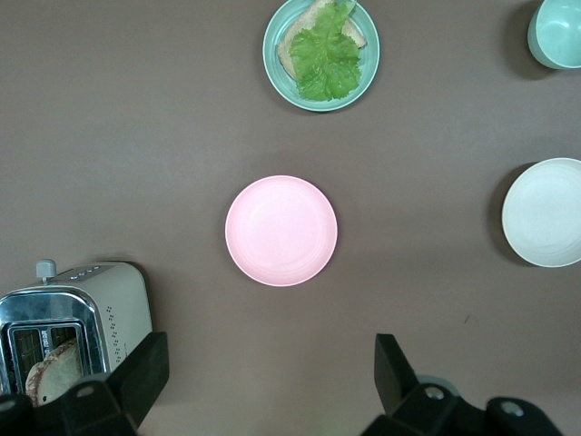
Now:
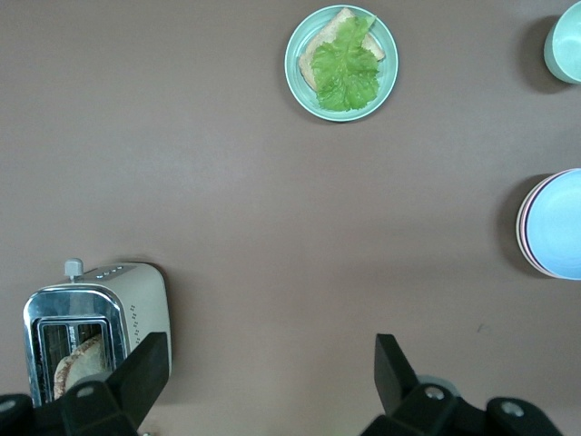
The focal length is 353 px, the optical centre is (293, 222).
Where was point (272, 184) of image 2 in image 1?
[253, 178]
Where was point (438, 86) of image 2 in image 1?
[421, 74]
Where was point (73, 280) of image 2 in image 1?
[45, 282]
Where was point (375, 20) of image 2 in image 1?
[355, 5]
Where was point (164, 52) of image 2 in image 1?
[137, 41]
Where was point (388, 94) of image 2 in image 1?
[371, 83]
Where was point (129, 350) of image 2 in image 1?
[107, 352]
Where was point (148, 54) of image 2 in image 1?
[119, 43]
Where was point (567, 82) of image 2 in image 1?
[551, 67]
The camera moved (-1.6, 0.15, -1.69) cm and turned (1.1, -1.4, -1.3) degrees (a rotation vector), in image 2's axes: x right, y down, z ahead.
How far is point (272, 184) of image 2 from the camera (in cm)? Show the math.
In image 1: (253, 178)
Lens distortion: small
Without the rotation = (253, 178) rotated by (-1.1, 1.4, 1.3) degrees = (263, 184)
Disparity in x = 263 - 272 = -9 px, too small to triangulate
Estimated depth ≈ 66.3 cm
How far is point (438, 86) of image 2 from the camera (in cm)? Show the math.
In image 1: (421, 74)
Lens distortion: small
Without the rotation = (421, 74) rotated by (-1.1, 1.4, 1.3) degrees = (433, 84)
Disparity in x = 433 - 438 = -5 px, too small to triangulate
Estimated depth ≈ 64.2 cm
